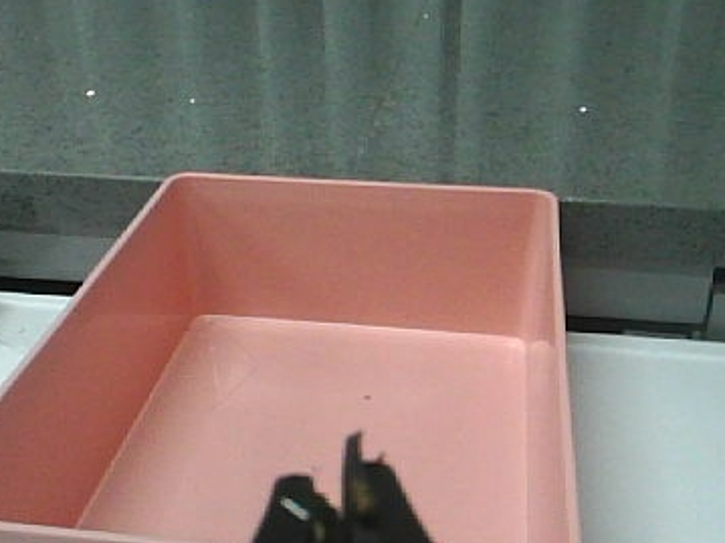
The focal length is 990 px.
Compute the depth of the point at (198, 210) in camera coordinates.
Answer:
~61.8 centimetres
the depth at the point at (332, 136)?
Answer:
~70.4 centimetres
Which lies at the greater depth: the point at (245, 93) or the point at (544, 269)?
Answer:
The point at (245, 93)
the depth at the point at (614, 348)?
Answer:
~63.1 centimetres
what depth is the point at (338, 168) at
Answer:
~65.1 centimetres
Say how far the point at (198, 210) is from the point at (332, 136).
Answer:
~13.1 centimetres
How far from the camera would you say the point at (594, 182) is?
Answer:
~63.0 centimetres
